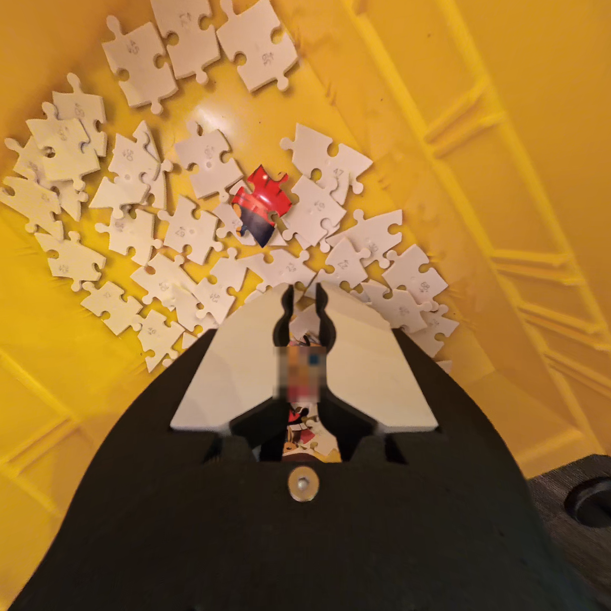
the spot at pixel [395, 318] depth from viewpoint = 0.147 m
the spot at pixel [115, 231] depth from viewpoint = 0.144 m
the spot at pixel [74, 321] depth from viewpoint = 0.150 m
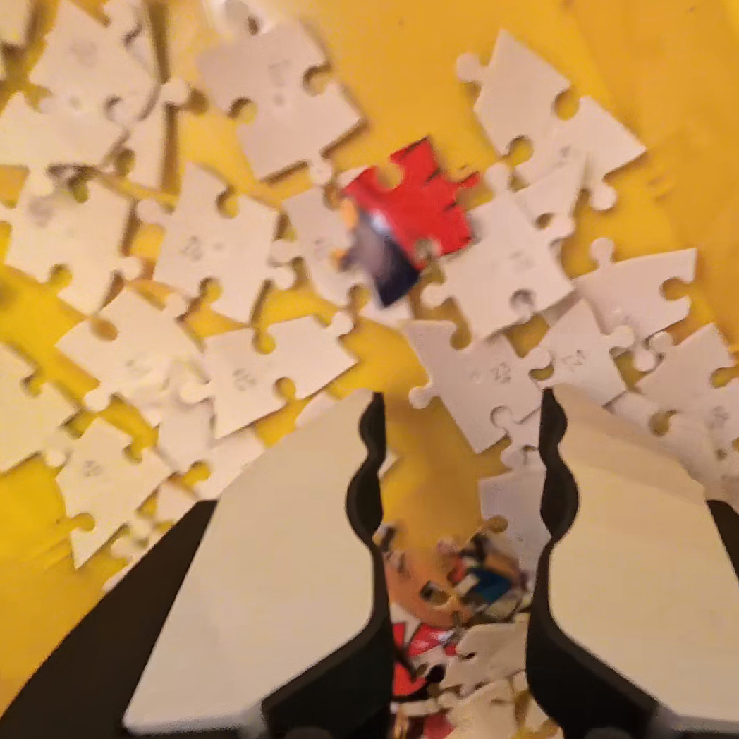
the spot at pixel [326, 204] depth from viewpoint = 0.143 m
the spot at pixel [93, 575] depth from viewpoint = 0.169 m
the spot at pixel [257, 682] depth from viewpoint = 0.064 m
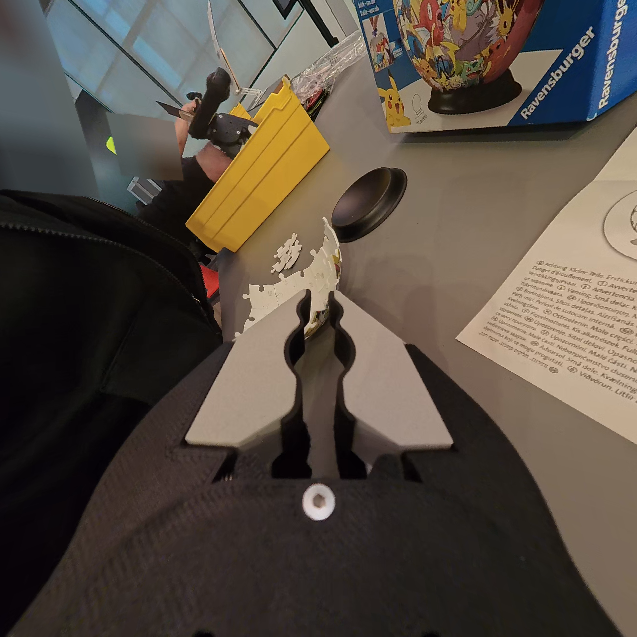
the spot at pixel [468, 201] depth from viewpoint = 0.186 m
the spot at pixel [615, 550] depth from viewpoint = 0.081 m
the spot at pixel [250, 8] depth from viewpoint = 3.560 m
